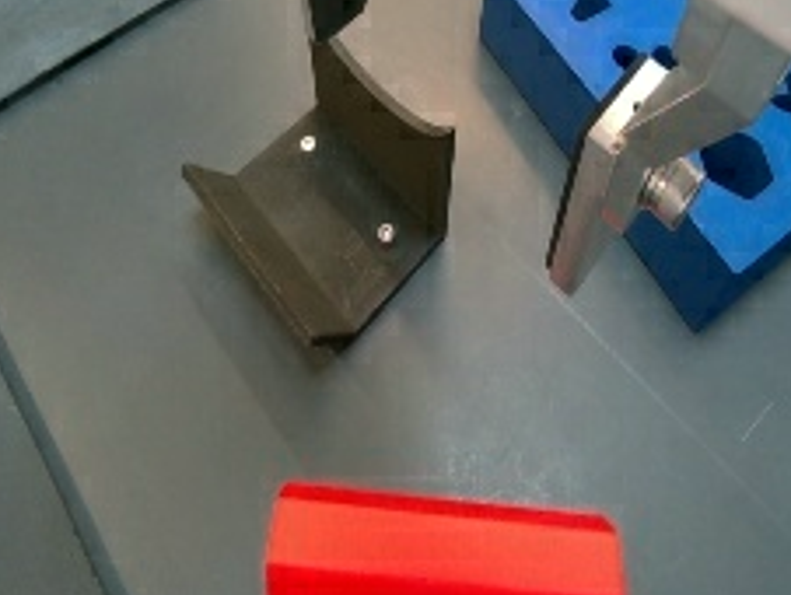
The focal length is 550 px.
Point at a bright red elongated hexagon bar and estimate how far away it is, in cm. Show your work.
Location: (446, 558)
Edges: (266, 546), (627, 585)
Size in the image = √((627 - 266)² + (585 - 546)²) = 363 px
Physical size ≈ 15.2 cm
Distance from the camera = focal length · physical size / size in the image = 550 · 15.2 / 363 = 23.0 cm
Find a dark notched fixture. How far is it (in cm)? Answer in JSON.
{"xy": [323, 211], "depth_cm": 34.4}
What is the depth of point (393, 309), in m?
0.322
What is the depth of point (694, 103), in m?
0.095
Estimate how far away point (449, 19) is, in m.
0.442
